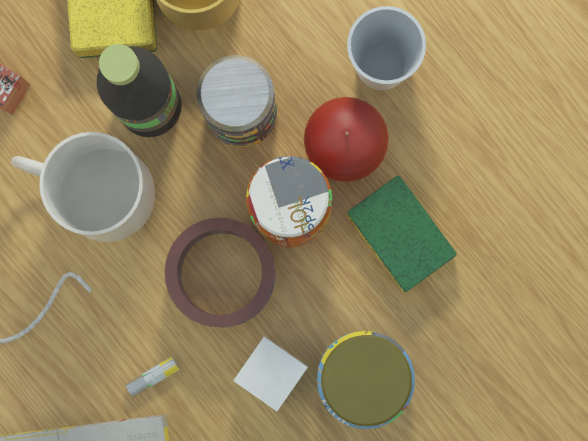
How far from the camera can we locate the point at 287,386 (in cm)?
141.1

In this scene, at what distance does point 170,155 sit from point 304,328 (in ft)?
0.664

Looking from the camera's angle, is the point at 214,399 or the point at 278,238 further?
the point at 214,399

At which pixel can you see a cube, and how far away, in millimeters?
[270,373], 1412 millimeters

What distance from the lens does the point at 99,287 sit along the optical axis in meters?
1.468

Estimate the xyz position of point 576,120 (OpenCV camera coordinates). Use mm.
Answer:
(262, -93, 1472)

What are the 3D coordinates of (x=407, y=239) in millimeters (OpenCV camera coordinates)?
(102, 18, 1435)

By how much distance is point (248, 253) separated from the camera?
146.8cm

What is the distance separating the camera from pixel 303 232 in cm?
135.0

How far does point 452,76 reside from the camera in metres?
1.477

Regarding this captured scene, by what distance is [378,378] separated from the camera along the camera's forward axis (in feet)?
4.344

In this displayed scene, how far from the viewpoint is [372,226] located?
1436mm

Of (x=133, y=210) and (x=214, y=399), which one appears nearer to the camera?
(x=133, y=210)

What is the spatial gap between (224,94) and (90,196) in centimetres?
19.2

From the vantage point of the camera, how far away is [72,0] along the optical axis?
4.745ft

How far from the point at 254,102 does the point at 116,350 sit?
278 millimetres

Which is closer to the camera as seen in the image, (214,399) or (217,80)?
(217,80)

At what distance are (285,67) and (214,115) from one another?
14.9cm
